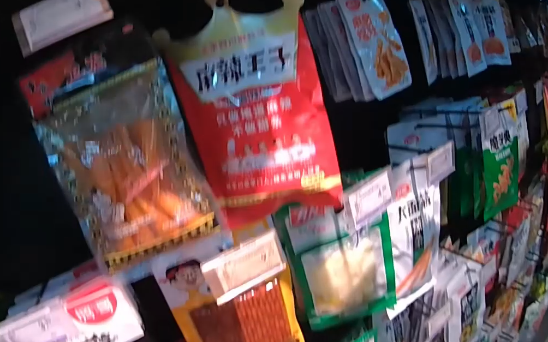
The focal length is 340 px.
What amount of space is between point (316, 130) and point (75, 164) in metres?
0.246

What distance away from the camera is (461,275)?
651mm

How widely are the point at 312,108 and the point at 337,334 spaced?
16.78 inches

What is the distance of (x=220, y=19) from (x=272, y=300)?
0.378 m

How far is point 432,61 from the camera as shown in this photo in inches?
23.64

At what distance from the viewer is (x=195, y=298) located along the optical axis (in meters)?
0.425

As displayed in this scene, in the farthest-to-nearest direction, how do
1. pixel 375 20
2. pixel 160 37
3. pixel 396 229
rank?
1. pixel 396 229
2. pixel 375 20
3. pixel 160 37

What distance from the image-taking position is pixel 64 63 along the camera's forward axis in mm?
267

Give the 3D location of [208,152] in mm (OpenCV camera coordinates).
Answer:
(-73, -21, 373)

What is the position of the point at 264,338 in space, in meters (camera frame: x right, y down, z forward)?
(-0.006, 0.257, 0.477)

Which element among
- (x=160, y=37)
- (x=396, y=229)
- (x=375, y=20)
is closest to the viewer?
(x=160, y=37)

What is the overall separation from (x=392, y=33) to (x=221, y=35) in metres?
0.265

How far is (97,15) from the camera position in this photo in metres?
0.223

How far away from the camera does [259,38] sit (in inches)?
13.18

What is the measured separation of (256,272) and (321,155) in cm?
14.0

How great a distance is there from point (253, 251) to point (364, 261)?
0.815 feet

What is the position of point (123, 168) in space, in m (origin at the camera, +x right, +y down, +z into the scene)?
(-0.138, -0.004, 0.289)

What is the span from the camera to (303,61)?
13.16 inches

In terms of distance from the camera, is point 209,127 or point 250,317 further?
point 250,317

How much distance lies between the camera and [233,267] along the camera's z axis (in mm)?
309

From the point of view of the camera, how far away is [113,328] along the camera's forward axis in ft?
1.069

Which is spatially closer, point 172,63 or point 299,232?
point 172,63
